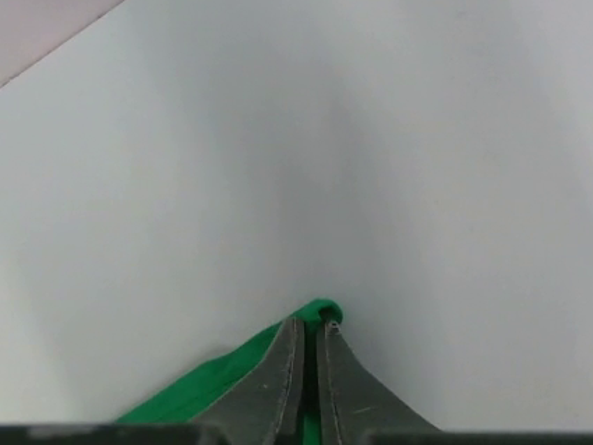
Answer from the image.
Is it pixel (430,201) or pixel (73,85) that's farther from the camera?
Pixel (73,85)
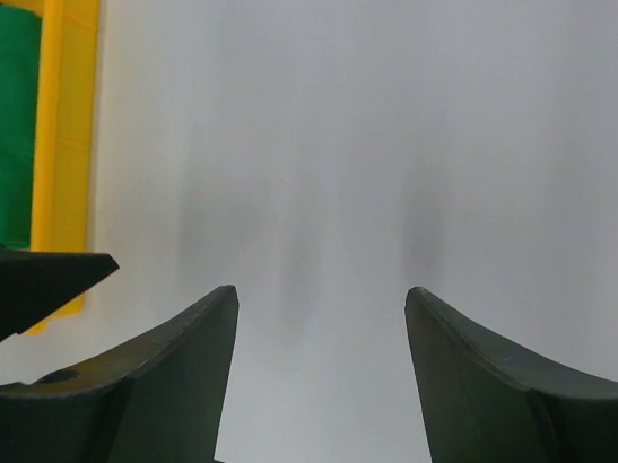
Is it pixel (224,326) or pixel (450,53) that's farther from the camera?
Pixel (450,53)
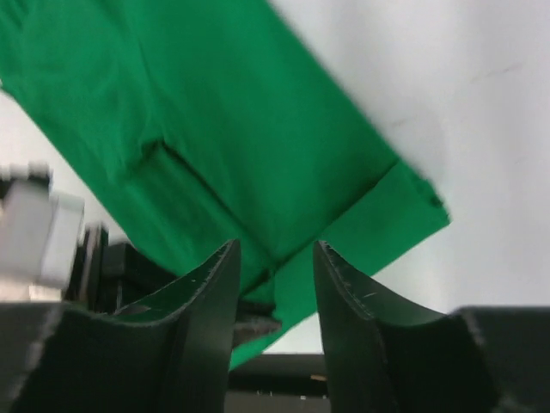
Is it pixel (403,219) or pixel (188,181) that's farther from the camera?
Pixel (188,181)
